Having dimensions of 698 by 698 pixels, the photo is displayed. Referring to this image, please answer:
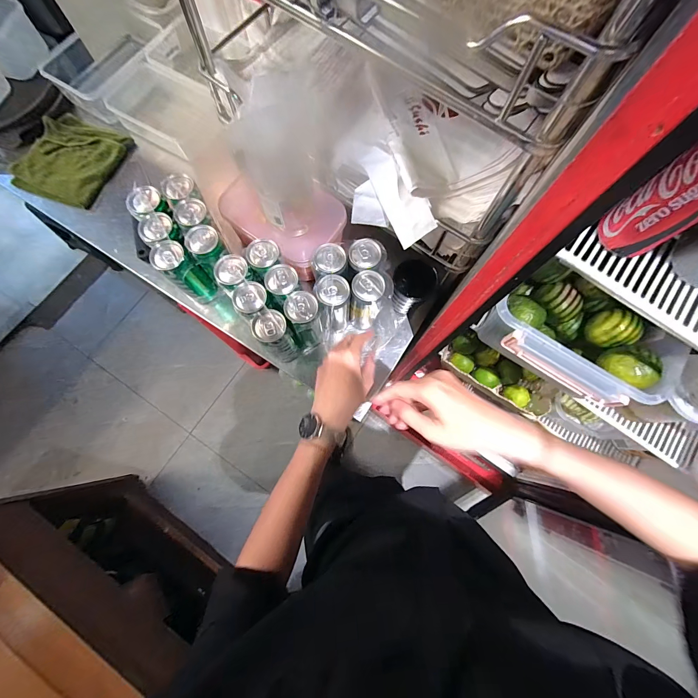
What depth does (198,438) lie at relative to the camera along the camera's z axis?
4.444 ft

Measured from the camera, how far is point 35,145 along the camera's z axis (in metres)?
0.704

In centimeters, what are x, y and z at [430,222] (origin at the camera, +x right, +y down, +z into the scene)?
(12.8, -19.9, 50.3)

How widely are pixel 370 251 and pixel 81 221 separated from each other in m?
0.629

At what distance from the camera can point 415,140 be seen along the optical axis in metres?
0.503

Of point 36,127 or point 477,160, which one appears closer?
point 477,160

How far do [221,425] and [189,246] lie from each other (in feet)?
3.334

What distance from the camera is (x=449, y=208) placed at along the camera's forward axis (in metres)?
0.506

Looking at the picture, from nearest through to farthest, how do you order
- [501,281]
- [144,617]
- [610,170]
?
[610,170]
[501,281]
[144,617]

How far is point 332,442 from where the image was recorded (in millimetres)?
374

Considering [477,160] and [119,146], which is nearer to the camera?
[477,160]

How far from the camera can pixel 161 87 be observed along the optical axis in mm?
755

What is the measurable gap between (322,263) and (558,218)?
0.348 meters

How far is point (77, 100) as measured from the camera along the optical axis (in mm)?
727

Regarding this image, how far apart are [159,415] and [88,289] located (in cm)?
67.1

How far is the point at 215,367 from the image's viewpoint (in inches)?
55.15

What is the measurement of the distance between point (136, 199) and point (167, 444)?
1105 millimetres

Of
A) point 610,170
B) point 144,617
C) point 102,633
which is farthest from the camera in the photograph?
point 144,617

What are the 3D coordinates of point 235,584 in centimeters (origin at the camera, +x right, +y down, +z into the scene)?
(-11.4, 23.8, 32.3)

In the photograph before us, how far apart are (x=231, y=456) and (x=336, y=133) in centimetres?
122.3

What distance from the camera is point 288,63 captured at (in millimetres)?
603

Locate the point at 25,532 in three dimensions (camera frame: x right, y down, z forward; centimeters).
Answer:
(-71.8, 40.7, 71.1)

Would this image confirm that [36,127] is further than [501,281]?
Yes
